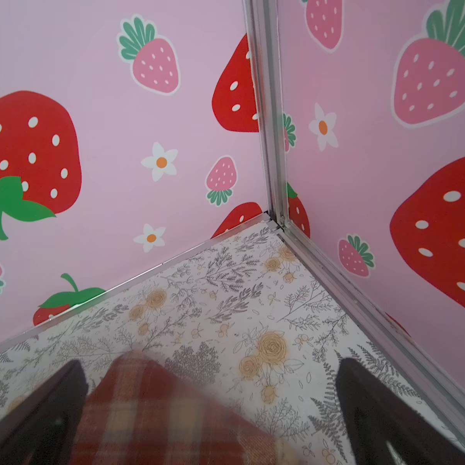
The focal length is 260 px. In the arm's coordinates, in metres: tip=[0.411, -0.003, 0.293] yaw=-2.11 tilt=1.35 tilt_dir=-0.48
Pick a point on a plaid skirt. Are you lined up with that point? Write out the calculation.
Plaid skirt: at (158, 415)
Going straight down, the gripper lands: below the image
Error right in the image ≈ -0.127 m
Error up in the image ≈ 0.068 m
Image right, in the arm's axes = (cos(yaw), sin(yaw)) = (cos(-2.11), sin(-2.11)) = (-0.513, -0.858)
Image up, in the arm's axes = (-sin(yaw), cos(yaw)) = (0.858, -0.513)
Move = error right × image right + error up × image up = -0.127 × (-0.513, -0.858) + 0.068 × (0.858, -0.513) = (0.123, 0.074) m
Target = tip + move = (0.411, -0.003) + (0.123, 0.074) = (0.534, 0.071) m
Length of the move = √(0.123² + 0.074²) = 0.144 m
Lined up (within 0.02 m)? 0.144 ≥ 0.02, so no
